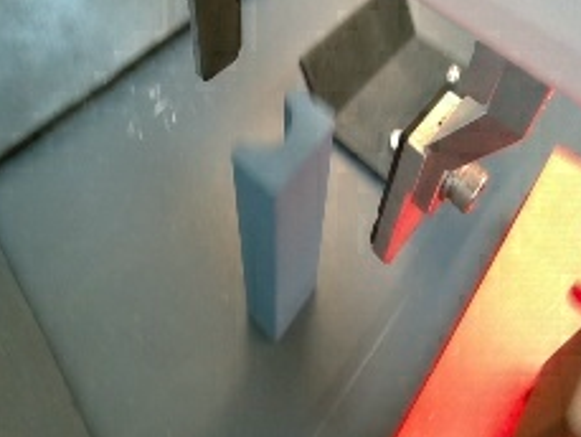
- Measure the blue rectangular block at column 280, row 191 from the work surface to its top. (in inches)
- Approximately 4.0 inches
